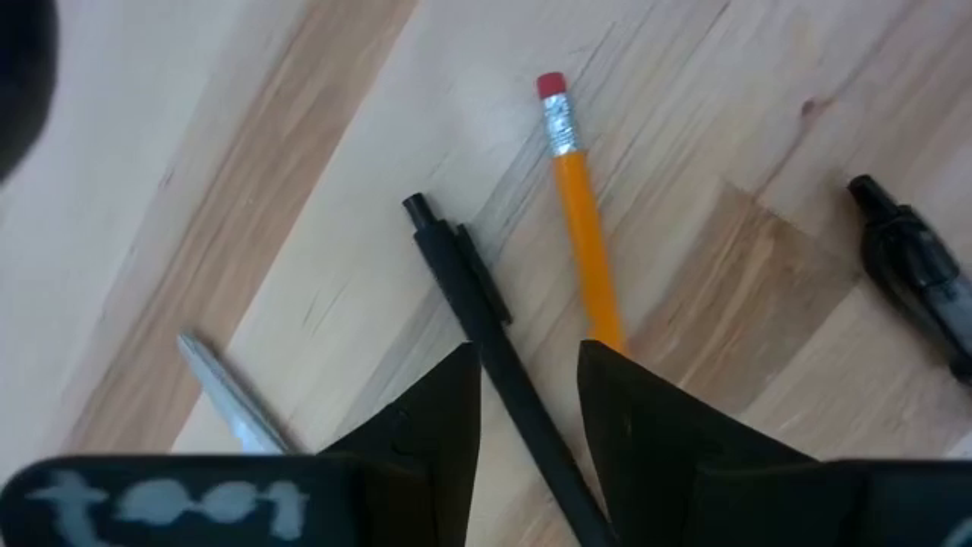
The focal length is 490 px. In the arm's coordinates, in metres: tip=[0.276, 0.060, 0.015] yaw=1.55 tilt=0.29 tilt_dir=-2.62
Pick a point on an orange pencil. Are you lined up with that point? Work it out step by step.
Orange pencil: at (577, 228)
Going straight down, the gripper lands at: (540, 342)
Error right in the picture ≈ 0.008 m
Error up in the picture ≈ 0.030 m
Picture right, in the arm's axes = (cos(yaw), sin(yaw)) = (cos(1.55), sin(1.55)) = (0.021, 1.000)
Picture up, in the arm's axes = (-sin(yaw), cos(yaw)) = (-1.000, 0.021)
Move = error right × picture right + error up × picture up = 0.008 × (0.021, 1.000) + 0.030 × (-1.000, 0.021) = (-0.030, 0.009) m
New position = tip + move = (0.276, 0.060) + (-0.030, 0.009) = (0.246, 0.069) m
Length of the move = √((-0.030)² + 0.009²) = 0.031 m
Lined up (within 0.02 m)? 0.031 ≥ 0.02, so no
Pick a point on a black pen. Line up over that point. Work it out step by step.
Black pen: at (457, 271)
Going straight down, the gripper lands at: (540, 342)
Error right in the picture ≈ -0.021 m
Error up in the picture ≈ 0.020 m
Picture right, in the arm's axes = (cos(yaw), sin(yaw)) = (cos(1.55), sin(1.55)) = (0.021, 1.000)
Picture up, in the arm's axes = (-sin(yaw), cos(yaw)) = (-1.000, 0.021)
Move = error right × picture right + error up × picture up = -0.021 × (0.021, 1.000) + 0.020 × (-1.000, 0.021) = (-0.020, -0.021) m
New position = tip + move = (0.276, 0.060) + (-0.020, -0.021) = (0.256, 0.039) m
Length of the move = √((-0.020)² + (-0.021)²) = 0.029 m
Lined up before moving (within 0.02 m)? 0.029 ≥ 0.02, so no
